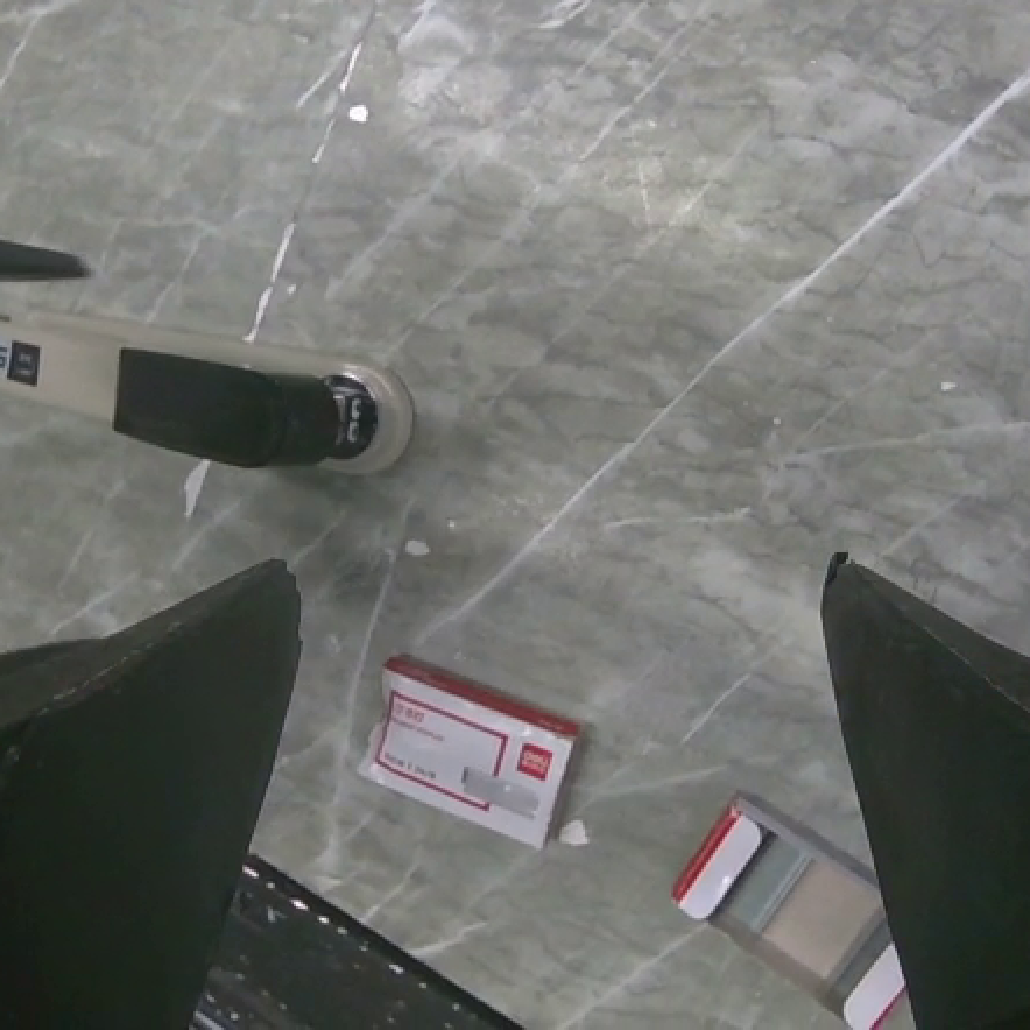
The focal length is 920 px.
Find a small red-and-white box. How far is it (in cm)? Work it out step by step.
Pixel: (464, 749)
Endpoints: (382, 716), (562, 787)
Apparent size = sqrt((562 - 382)**2 + (787 - 716)**2) = 193 px
Real size ~ 6.3 cm
Distance from the camera = focal length * real size / apparent size = 920 * 6.3 / 193 = 30.0 cm
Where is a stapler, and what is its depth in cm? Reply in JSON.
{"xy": [236, 401], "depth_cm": 24.8}
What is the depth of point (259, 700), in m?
0.131
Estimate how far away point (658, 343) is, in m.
0.277
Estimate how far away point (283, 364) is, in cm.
30.4
